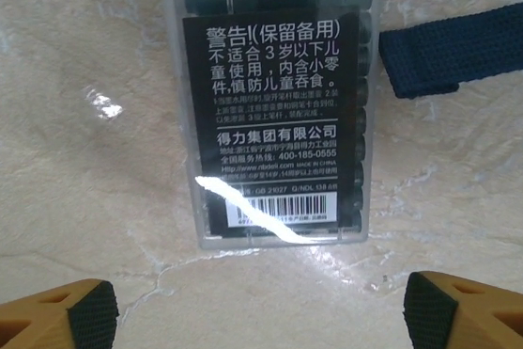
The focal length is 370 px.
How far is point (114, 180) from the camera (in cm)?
12.3
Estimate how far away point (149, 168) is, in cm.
12.1
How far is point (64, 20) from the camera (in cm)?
10.4
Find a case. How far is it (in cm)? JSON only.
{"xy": [271, 89], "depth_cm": 10.3}
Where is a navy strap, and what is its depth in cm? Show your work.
Position in the image: (469, 45)
Opposite edges: (466, 16), (479, 79)
Size in the image = √((479 − 466)² + (79 − 16)²) = 64 px
Physical size ≈ 1.8 cm
Depth = focal length × physical size ÷ size in the image = 370 × 1.8 ÷ 64 = 10.4 cm
